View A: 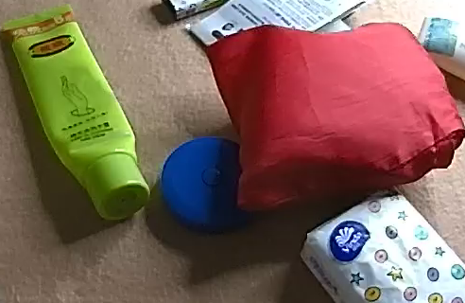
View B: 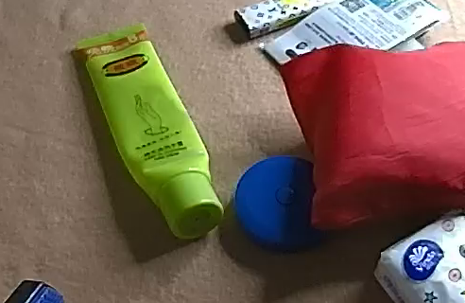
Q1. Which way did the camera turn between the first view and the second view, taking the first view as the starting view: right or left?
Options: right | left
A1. left

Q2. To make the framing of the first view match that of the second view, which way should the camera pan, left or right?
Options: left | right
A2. left

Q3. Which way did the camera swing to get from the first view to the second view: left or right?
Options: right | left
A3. left

